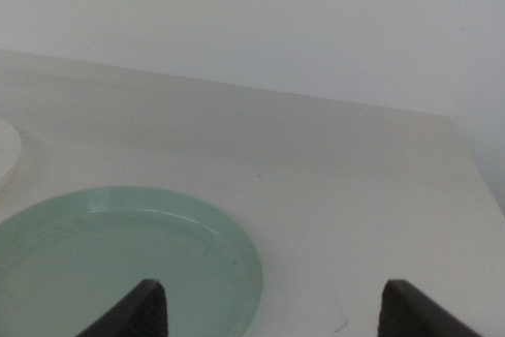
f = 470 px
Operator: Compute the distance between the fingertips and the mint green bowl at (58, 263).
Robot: Close to 24.8 cm.
